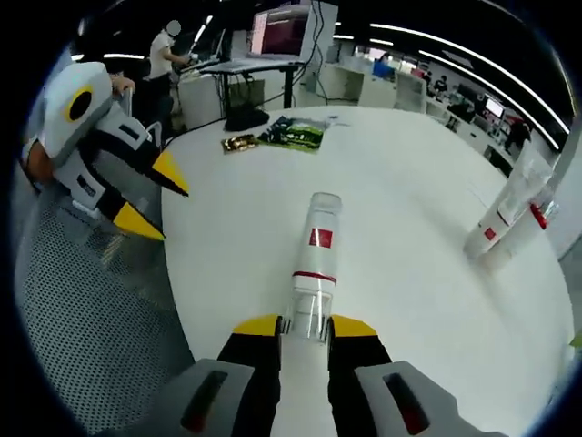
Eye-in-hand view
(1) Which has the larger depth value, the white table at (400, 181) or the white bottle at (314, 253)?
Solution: Looks like the white table.
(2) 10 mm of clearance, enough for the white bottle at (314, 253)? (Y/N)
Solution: N.
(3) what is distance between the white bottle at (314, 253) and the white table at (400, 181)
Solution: Approximately 24 cm.
